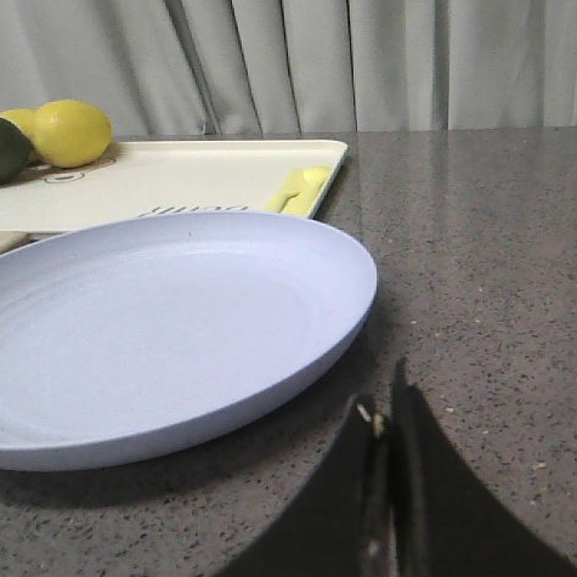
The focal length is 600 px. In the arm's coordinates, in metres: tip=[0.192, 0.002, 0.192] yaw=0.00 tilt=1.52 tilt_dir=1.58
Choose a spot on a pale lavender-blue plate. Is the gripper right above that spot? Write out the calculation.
Pale lavender-blue plate: pixel (151, 332)
Spot straight below the gripper: below the image
Error right in the image ≈ -0.128 m
Error up in the image ≈ 0.179 m
Image right, in the arm's axes = (cos(yaw), sin(yaw)) = (cos(0.00), sin(0.00)) = (1.000, 0.000)
Image up, in the arm's axes = (-sin(yaw), cos(yaw)) = (0.000, 1.000)
Move = error right × image right + error up × image up = -0.128 × (1.000, 0.000) + 0.179 × (0.000, 1.000) = (-0.128, 0.179) m
New position = tip + move = (0.192, 0.002) + (-0.128, 0.179) = (0.064, 0.181) m
Distance to move = √((-0.128)² + 0.179²) = 0.220 m
Lined up (within 0.02 m)? 0.220 ≥ 0.02, so no
